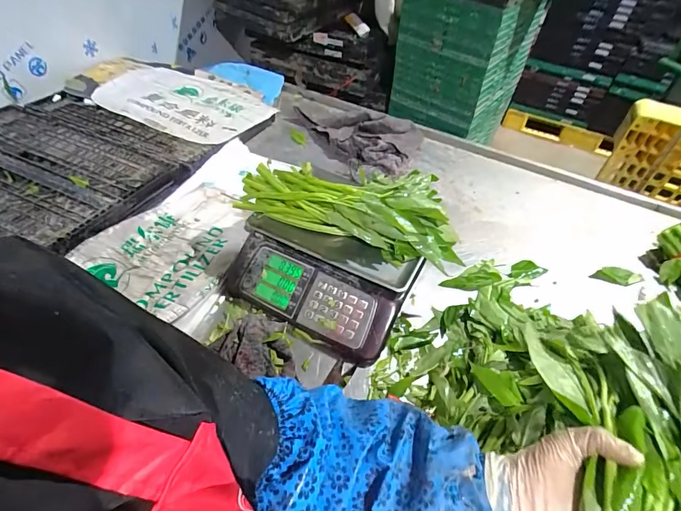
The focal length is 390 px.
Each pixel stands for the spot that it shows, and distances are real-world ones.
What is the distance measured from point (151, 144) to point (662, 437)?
1.168 m

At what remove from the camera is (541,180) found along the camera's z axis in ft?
4.223

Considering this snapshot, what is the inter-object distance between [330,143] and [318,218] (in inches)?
21.88

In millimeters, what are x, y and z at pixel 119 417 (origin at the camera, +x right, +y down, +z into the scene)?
(-94, 69, 168)

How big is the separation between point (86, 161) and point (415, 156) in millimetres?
908

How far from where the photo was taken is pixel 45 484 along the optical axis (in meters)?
0.155

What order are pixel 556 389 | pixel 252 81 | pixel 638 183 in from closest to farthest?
1. pixel 556 389
2. pixel 638 183
3. pixel 252 81

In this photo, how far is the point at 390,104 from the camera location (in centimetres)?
194.3

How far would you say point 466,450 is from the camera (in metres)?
0.311

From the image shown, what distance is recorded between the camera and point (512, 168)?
1295 mm

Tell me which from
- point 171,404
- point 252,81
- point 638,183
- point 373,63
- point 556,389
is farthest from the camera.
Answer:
point 373,63

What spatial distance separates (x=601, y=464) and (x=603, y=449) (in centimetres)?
1.4

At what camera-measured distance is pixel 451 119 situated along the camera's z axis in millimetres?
1801

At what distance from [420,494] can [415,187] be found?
607 mm

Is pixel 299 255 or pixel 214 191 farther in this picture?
pixel 214 191

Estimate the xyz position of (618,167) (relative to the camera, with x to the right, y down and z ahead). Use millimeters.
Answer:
(940, -298, 1319)

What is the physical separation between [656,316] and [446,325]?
17.99 inches

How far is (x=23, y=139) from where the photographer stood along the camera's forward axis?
1.074 metres

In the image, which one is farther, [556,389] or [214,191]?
[214,191]

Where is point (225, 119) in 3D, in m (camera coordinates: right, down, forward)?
(-0.346, -0.409, 1.190)

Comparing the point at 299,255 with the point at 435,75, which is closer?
the point at 299,255

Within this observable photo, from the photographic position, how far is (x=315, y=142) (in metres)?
1.259

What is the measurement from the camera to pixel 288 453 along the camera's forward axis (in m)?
0.311
